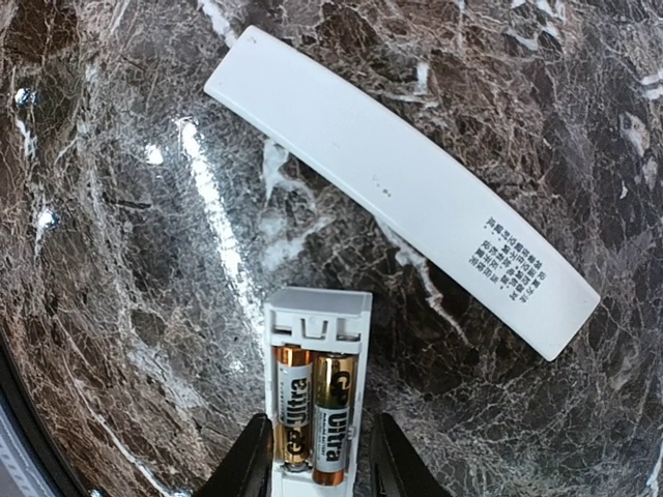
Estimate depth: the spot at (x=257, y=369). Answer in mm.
123 millimetres

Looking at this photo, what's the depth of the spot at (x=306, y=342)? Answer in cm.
9.4 centimetres

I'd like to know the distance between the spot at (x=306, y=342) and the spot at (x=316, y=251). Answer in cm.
3.1 centimetres

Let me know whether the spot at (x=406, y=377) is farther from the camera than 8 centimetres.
yes

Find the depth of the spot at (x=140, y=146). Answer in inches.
4.7 inches

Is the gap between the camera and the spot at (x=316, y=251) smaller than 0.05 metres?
no

